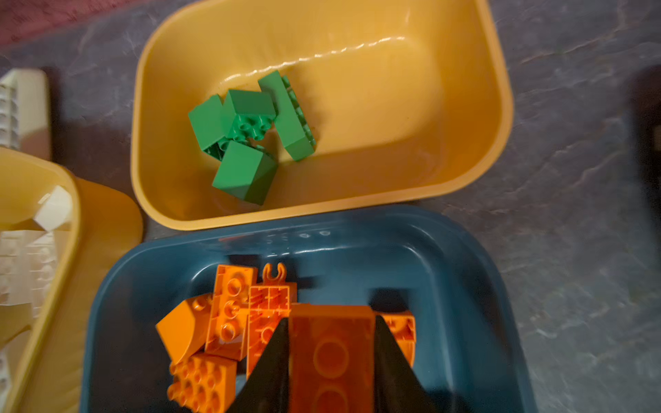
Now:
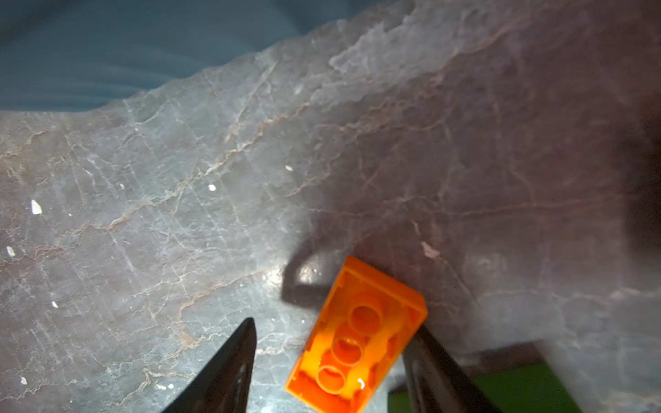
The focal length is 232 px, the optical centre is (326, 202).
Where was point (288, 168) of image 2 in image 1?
out of view
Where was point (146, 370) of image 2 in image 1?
out of view
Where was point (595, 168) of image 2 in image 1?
out of view
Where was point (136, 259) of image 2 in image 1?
out of view
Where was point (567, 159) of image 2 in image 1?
out of view
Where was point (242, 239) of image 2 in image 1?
out of view
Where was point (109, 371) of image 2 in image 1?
out of view
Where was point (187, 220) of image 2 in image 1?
out of view
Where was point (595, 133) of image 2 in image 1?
out of view
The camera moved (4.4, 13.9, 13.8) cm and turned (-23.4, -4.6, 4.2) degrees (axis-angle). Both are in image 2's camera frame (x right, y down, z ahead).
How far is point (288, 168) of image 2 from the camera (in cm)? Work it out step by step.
Same point in image 1: out of view, so can't triangulate
Depth ~ 9.3 cm
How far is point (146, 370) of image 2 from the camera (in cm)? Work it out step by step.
Same point in image 1: out of view, so can't triangulate
Depth ~ 14.5 cm
